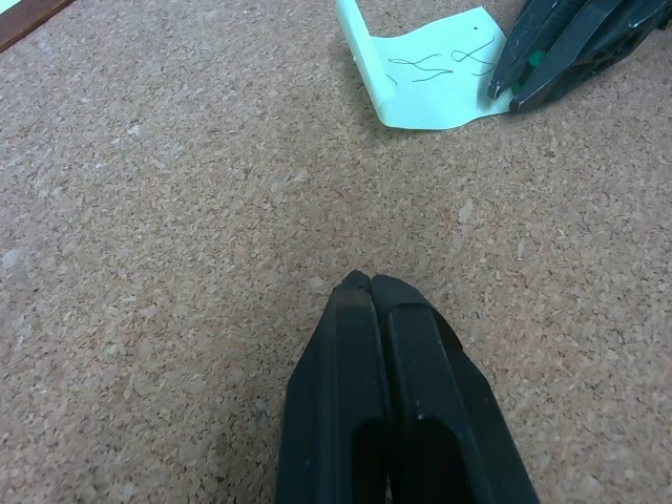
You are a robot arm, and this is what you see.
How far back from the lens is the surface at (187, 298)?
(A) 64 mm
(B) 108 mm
B
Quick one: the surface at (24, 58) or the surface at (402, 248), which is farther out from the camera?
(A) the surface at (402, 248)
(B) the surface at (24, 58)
B
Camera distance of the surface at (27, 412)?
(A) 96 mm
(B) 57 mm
A
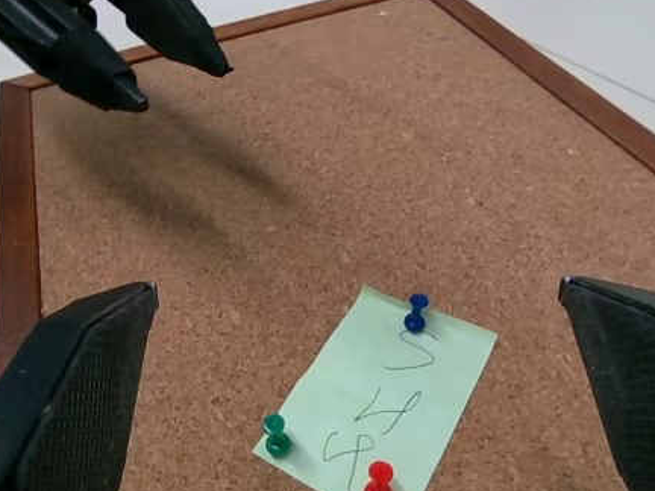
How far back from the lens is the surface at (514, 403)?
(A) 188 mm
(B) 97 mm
A
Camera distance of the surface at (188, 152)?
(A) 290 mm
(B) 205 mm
A
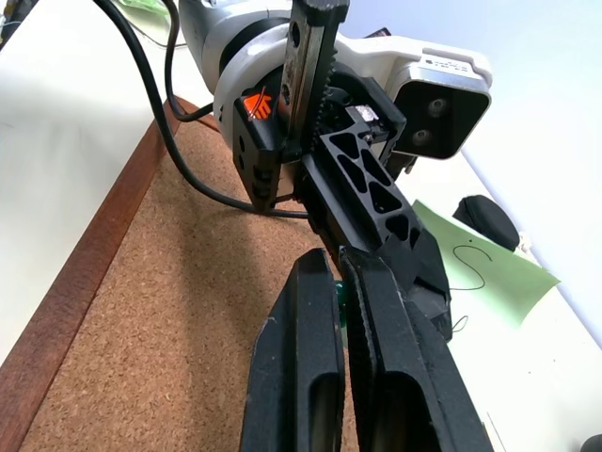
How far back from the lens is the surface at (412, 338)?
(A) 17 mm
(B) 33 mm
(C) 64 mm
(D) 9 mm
C
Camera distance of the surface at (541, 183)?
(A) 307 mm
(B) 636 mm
B
